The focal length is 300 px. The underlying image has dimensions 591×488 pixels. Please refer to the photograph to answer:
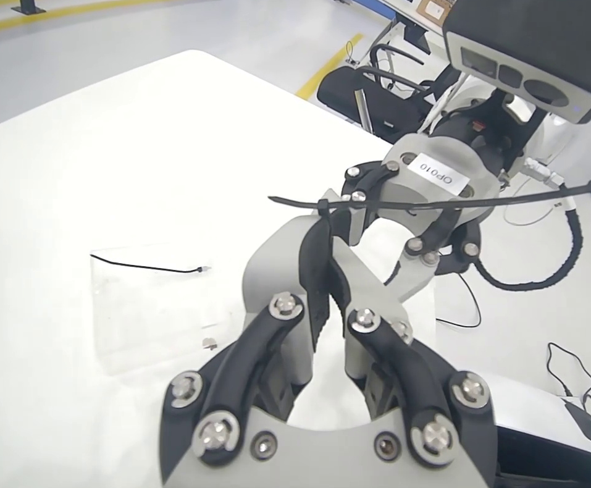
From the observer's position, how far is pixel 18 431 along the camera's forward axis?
0.670ft

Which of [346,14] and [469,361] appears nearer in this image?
[469,361]

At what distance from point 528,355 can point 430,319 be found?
1277 millimetres

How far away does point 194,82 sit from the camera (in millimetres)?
562

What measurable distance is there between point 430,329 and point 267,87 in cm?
58.1

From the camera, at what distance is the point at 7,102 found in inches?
49.97

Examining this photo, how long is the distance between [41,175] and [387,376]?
1.365 feet

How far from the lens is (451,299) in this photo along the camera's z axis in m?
1.292

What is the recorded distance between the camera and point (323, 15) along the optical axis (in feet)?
12.613

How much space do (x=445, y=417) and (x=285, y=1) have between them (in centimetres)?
490.0

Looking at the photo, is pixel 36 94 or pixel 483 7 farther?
pixel 36 94

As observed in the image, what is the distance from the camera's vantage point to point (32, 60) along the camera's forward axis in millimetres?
1516

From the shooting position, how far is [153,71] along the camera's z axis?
54.5 centimetres

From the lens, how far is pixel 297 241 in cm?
10.2

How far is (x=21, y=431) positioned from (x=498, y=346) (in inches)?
58.81

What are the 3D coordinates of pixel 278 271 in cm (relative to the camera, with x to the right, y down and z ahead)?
(-0.5, 0.8, 9.1)

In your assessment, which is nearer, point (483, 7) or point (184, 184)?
point (483, 7)

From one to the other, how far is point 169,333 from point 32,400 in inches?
3.92

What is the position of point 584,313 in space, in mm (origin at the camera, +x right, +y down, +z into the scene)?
(1640, 403, 1468)

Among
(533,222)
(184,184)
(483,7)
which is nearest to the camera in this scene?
(483,7)

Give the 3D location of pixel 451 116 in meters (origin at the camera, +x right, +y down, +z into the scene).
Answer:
(0.112, -0.092, 0.199)

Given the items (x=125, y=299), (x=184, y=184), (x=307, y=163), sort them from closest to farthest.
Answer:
(x=125, y=299), (x=184, y=184), (x=307, y=163)

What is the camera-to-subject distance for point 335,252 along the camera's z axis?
11.6cm
